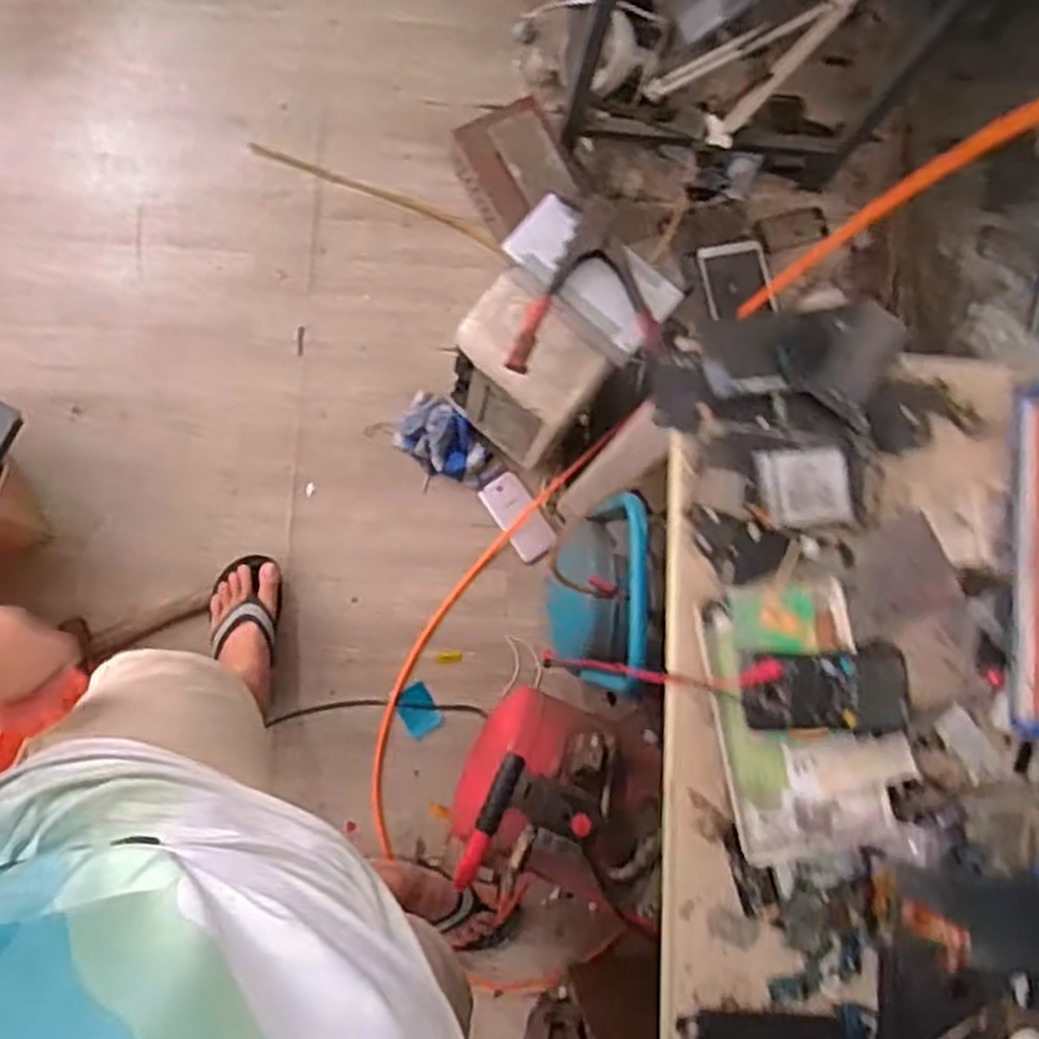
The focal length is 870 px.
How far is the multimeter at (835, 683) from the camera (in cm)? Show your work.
Opposite edges: (741, 703), (909, 684)
True size parallel to the image plane: about 13.4 cm
Size in the image = sqrt((909 - 741)^2 + (703 - 684)^2) = 169 px
Depth = focal length * true size / size in the image = 870 * 13.4 / 169 = 69.0 cm
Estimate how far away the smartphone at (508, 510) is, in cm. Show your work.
Opposite edges: (492, 480), (545, 556)
True size parallel to the image plane: about 15.5 cm
Size in the image = sqrt((545 - 492)^2 + (556 - 480)^2) = 93 px
Depth = focal length * true size / size in the image = 870 * 15.5 / 93 = 145.0 cm
